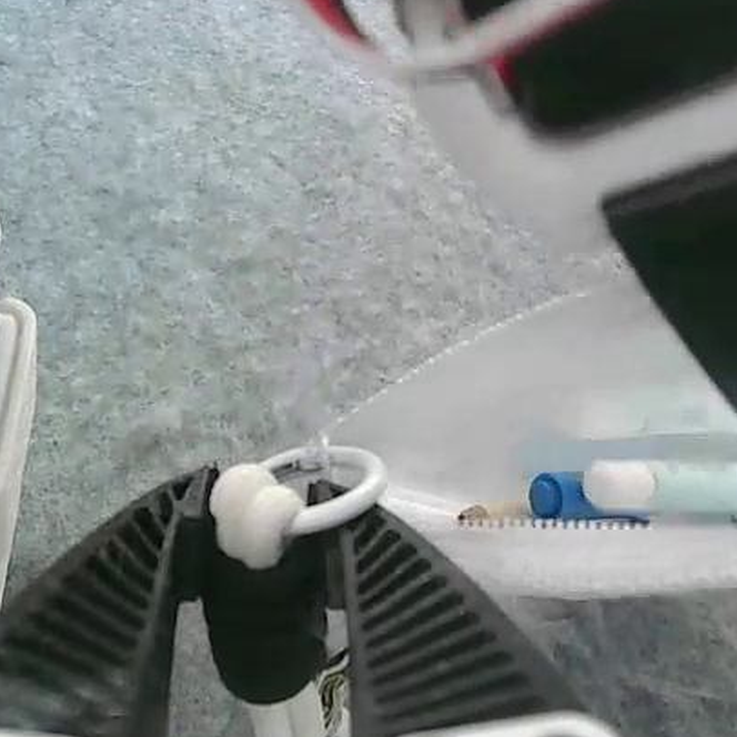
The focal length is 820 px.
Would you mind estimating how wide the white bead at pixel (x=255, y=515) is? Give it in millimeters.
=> 13 mm
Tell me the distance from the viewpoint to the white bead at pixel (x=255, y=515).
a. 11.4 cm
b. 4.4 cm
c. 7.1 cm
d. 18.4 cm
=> a.
